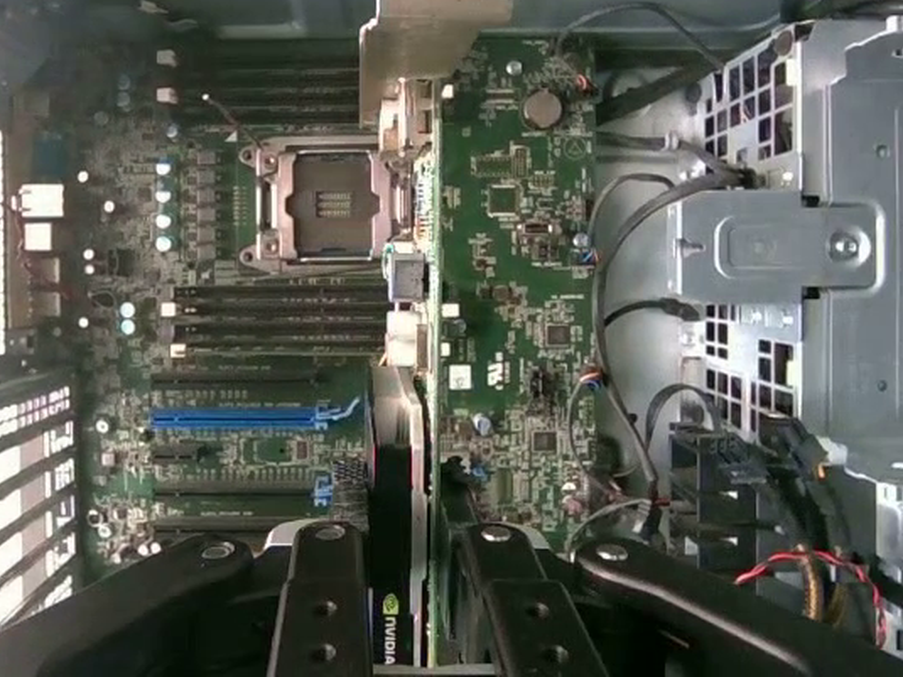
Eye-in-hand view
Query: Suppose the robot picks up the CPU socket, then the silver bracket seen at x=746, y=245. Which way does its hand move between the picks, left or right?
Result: right
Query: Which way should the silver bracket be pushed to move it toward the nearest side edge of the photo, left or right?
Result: right
